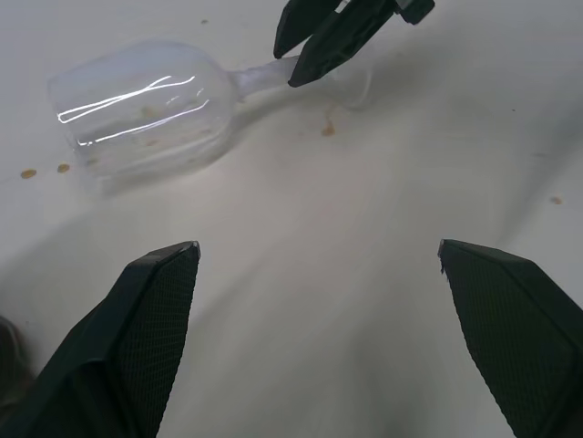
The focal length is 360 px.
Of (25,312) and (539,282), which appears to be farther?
(25,312)

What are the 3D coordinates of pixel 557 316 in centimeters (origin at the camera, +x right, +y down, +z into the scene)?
(4.7, 1.7, 6.2)

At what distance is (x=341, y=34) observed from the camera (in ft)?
0.602

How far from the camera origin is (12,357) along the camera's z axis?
160mm

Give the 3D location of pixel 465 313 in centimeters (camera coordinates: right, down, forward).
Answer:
(4.4, 2.3, 9.0)

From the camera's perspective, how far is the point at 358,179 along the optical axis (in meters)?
0.224

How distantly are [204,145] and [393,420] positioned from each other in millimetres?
193

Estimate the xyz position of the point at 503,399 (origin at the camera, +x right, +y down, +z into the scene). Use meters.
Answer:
(0.044, 0.037, 0.074)

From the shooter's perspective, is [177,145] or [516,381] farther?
[177,145]

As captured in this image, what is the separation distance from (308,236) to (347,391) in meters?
0.082

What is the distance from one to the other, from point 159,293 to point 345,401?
4.13 inches

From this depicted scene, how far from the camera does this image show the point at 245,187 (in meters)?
0.225

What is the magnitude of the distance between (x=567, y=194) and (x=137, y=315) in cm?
23.9

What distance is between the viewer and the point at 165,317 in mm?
76

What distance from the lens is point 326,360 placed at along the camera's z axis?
0.514 feet

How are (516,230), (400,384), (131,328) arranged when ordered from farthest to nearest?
(516,230), (400,384), (131,328)

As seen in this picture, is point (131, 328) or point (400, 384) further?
point (400, 384)

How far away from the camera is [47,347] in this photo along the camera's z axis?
167 millimetres

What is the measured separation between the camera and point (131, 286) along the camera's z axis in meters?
0.069

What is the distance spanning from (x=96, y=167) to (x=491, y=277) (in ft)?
0.782

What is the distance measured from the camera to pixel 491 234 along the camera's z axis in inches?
7.56

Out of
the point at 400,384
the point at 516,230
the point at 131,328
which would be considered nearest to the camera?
the point at 131,328
